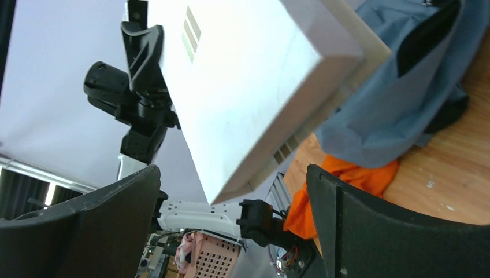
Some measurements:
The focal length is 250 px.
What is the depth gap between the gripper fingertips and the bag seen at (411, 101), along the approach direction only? 17.1cm
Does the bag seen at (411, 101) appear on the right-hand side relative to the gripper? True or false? true
